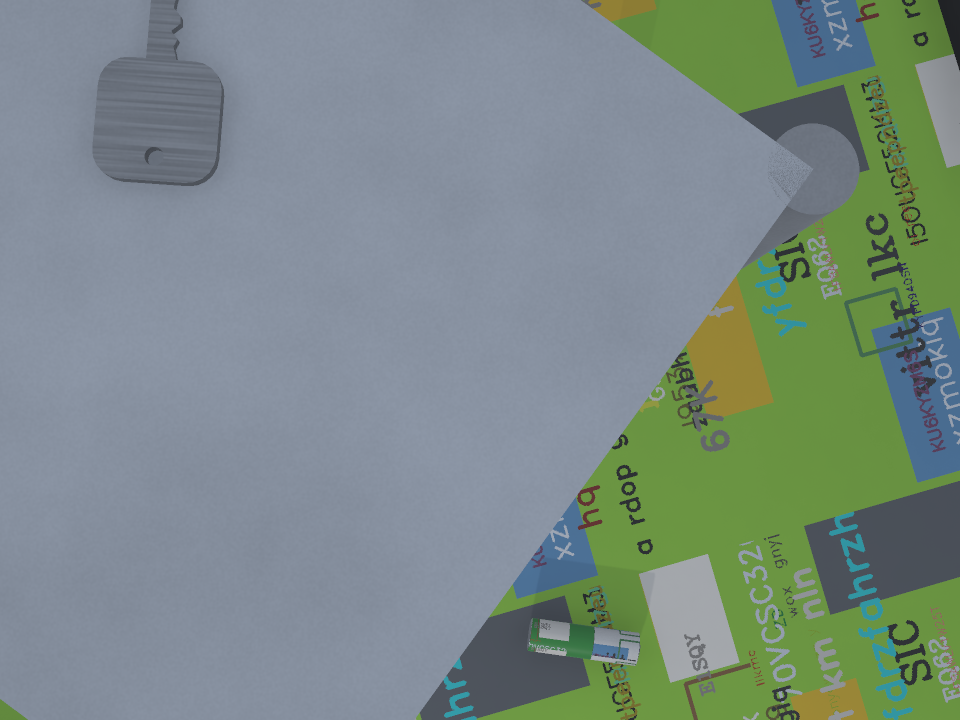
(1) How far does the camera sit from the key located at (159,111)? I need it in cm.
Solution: 29.0
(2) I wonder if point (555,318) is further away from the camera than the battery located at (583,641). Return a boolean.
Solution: False
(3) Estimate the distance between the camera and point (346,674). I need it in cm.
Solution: 28.6
